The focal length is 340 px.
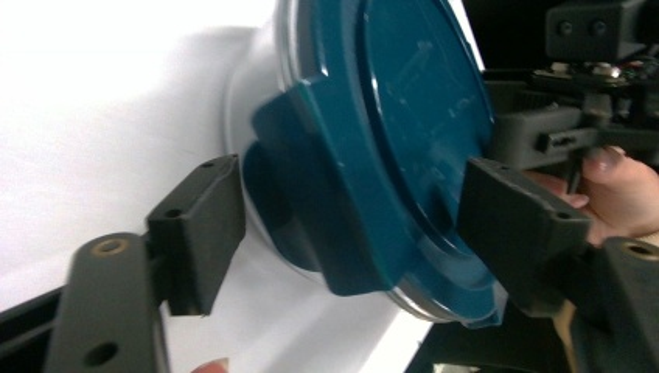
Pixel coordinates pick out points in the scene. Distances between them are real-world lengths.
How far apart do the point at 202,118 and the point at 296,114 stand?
6.7cm

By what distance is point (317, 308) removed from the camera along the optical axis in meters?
0.149

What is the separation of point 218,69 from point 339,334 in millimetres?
129

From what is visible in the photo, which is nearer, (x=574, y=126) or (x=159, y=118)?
(x=159, y=118)

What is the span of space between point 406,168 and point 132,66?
0.097 metres

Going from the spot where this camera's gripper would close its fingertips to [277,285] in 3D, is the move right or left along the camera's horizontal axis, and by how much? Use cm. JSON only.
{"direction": "left", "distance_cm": 2.6}

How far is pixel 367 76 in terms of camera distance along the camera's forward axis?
3.38 inches

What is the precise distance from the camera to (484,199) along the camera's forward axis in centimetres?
9.2

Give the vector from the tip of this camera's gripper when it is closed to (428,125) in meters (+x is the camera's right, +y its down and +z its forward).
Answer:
(0.027, -0.015, 0.001)

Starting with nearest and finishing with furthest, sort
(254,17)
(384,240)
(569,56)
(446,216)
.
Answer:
(384,240) → (446,216) → (254,17) → (569,56)

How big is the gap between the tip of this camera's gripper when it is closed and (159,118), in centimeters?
6.7

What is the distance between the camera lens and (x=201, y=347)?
0.108m

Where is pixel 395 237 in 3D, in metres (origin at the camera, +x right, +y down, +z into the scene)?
(0.016, 0.012, 0.083)

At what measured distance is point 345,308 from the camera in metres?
0.163

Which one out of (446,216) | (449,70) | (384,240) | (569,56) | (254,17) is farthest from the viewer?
(569,56)

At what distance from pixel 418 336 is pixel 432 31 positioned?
16.9 cm

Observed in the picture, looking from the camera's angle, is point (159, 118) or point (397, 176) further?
point (159, 118)

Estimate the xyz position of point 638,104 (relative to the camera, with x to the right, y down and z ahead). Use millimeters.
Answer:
(164, -44, 178)

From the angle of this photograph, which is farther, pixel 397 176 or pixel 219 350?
pixel 219 350

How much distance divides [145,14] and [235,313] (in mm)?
112

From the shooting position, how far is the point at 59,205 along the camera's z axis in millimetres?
90

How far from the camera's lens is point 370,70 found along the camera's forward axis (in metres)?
0.086

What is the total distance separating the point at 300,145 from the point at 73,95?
2.86 inches

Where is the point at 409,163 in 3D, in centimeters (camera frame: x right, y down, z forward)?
(2.2, -0.6, 9.3)

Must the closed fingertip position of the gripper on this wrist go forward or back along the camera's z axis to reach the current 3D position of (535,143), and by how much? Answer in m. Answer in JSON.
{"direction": "forward", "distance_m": 0.039}

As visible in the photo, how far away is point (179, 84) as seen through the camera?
0.125 meters

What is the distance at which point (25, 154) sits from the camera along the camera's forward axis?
0.087 m
